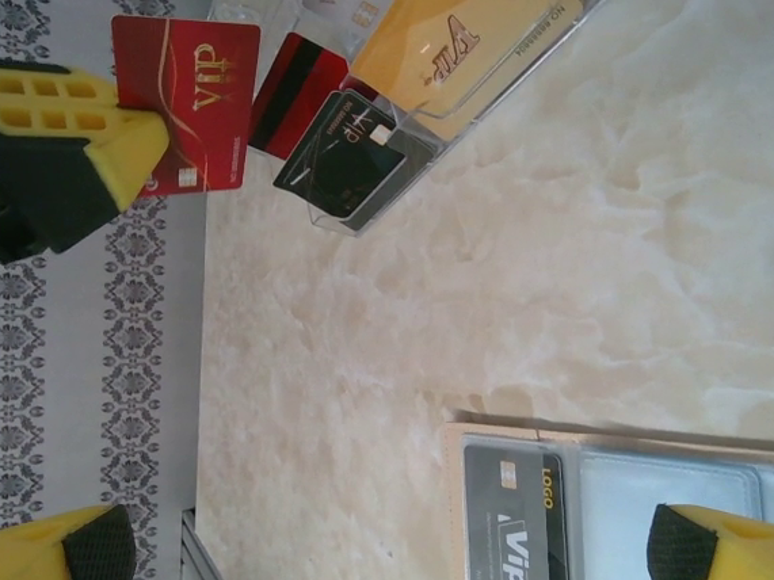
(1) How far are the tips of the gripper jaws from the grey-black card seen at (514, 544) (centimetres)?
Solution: roughly 14.8 centimeters
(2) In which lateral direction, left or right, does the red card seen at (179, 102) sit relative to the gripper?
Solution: left
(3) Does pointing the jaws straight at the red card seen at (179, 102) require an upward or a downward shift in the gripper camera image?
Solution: up
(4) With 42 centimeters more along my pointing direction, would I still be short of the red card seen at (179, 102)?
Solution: no
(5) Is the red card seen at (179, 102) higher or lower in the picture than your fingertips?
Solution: higher
